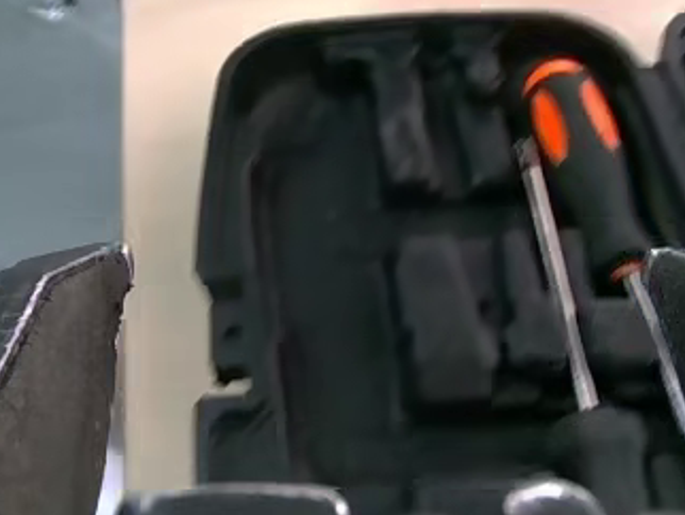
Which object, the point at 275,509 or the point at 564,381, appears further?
the point at 564,381

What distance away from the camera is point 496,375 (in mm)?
225

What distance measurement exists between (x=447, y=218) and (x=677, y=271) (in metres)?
0.170

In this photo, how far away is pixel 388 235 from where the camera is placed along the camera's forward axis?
0.858 feet

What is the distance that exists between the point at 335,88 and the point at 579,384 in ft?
0.435

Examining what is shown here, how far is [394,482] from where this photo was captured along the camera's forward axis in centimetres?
21.1

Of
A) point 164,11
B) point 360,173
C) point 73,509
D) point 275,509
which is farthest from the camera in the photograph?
point 164,11

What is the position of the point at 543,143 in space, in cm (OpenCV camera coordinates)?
(6.4, -3.7, 26.9)

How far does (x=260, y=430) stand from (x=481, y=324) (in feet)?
0.216

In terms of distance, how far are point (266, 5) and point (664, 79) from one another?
156mm

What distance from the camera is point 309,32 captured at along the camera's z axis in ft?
0.932

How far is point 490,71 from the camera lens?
0.928ft

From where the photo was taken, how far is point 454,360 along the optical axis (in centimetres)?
22.3

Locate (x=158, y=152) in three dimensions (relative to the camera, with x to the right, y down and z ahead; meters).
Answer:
(-0.063, -0.036, 0.289)

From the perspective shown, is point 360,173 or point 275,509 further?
point 360,173

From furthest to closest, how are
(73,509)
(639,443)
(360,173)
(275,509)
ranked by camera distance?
(360,173), (639,443), (73,509), (275,509)

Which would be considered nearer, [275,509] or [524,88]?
[275,509]

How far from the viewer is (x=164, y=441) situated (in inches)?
8.94

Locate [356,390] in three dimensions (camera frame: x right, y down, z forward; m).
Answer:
(0.004, 0.036, 0.232)

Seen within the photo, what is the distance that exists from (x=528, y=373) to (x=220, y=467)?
8.4 centimetres

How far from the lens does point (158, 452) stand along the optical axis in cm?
22.5

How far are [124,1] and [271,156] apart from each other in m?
0.119

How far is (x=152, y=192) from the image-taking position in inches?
10.95
